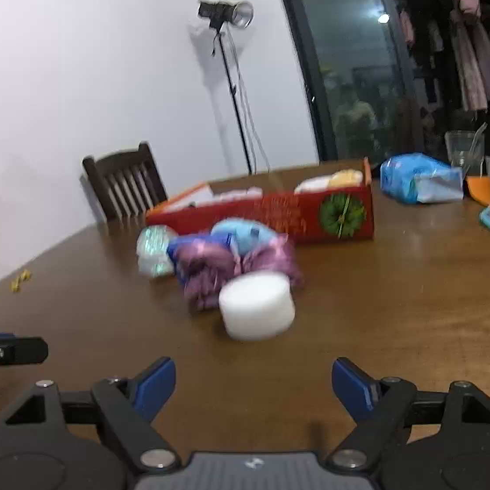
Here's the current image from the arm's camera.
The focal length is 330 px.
the white foam cylinder at column 255, row 302, width
5.8 cm
What's farther from the viewpoint: the white foam cylinder at column 255, row 302 or the red cardboard box?
the red cardboard box
please estimate depth for the blue tissue pack at column 413, row 178
46.0 cm
